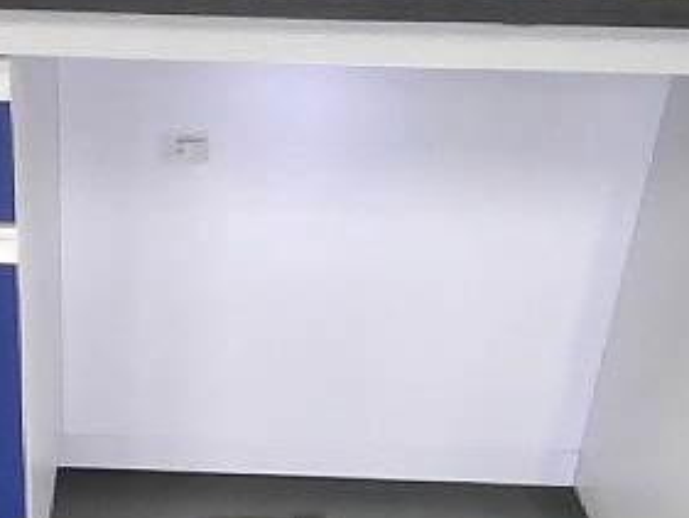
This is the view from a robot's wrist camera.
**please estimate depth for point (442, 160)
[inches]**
about 53.8 inches

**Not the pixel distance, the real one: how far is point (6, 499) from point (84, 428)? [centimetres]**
about 35.4 centimetres

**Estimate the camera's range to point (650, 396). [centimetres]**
about 132.7 centimetres

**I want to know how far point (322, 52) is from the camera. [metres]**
about 0.941 metres

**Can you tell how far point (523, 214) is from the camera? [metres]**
about 1.405 metres

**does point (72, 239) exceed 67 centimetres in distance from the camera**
yes

